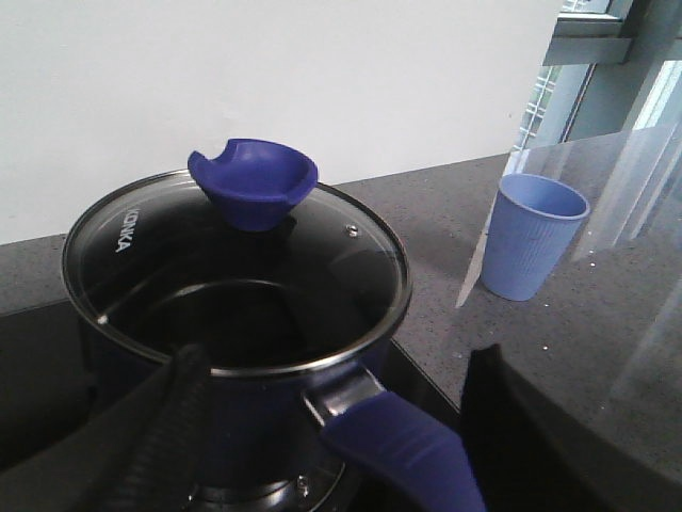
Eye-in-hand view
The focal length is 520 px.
Give the true size of the light blue ribbed cup along its longest axis. I need it in centimetres. Leave out the unit.

12.1

Compute the depth of the light blue ribbed cup in camera coordinates. I need it in centimetres. Leave out the unit.

48.0

